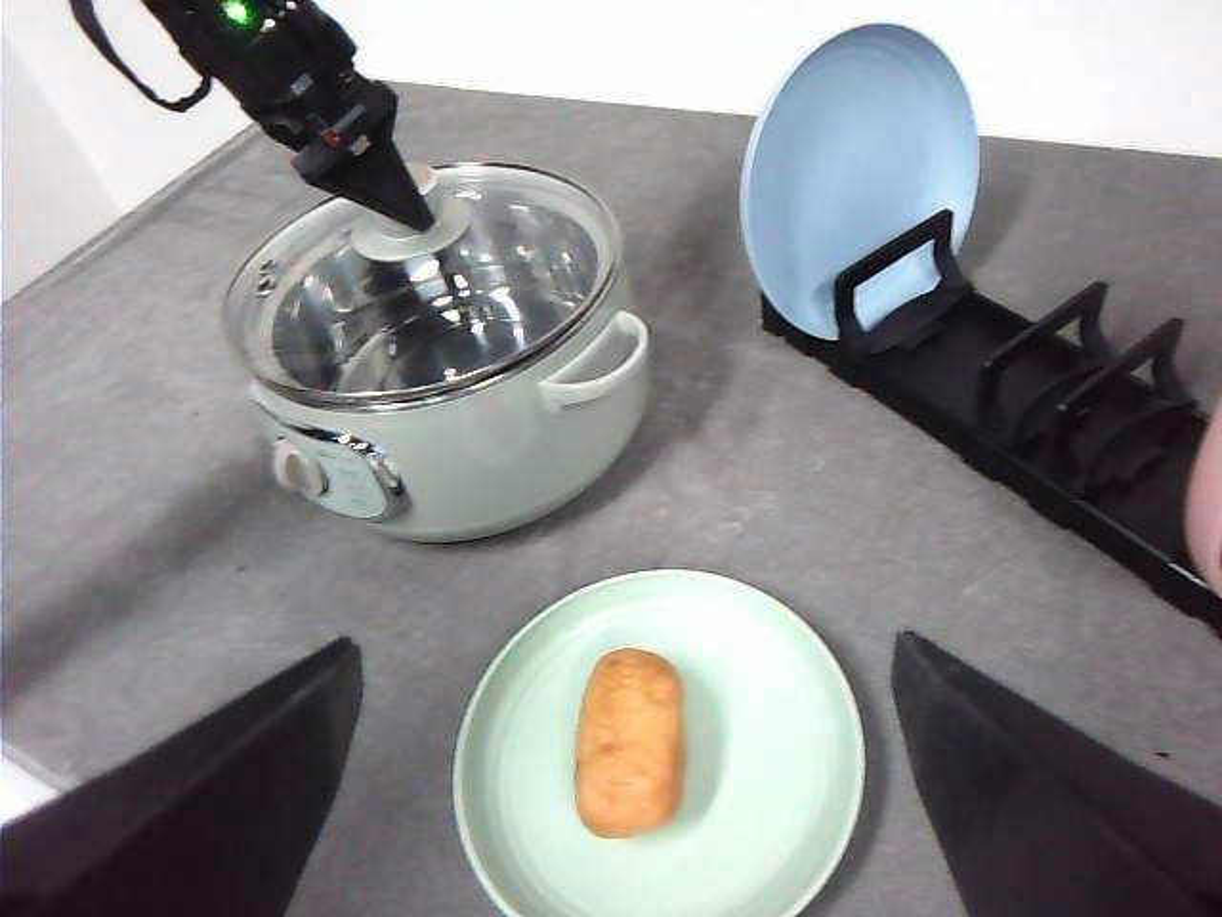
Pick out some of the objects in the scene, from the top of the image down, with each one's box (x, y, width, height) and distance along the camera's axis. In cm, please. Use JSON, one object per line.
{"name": "light blue plate", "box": [741, 25, 239, 315], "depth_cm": 58.7}
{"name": "glass pot lid", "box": [223, 164, 398, 243], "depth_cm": 54.9}
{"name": "pale green electric pot", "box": [225, 164, 424, 377], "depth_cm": 45.5}
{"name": "black dish rack", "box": [762, 210, 460, 426], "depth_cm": 50.6}
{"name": "light green plate", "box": [454, 571, 411, 346], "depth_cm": 41.9}
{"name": "brown bread roll", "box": [575, 648, 110, 189], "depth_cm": 39.3}

